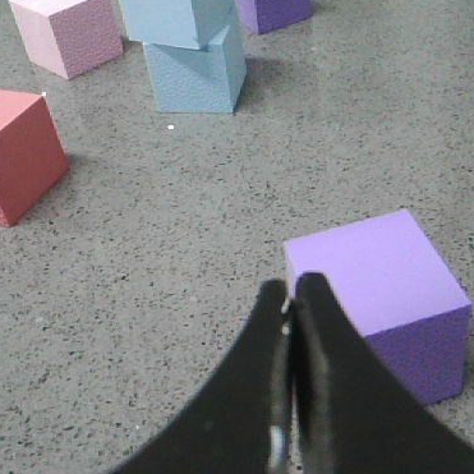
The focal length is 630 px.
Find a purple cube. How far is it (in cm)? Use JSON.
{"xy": [378, 297], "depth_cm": 25.3}
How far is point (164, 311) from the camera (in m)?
0.332
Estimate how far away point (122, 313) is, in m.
0.333
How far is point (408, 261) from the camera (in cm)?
26.7
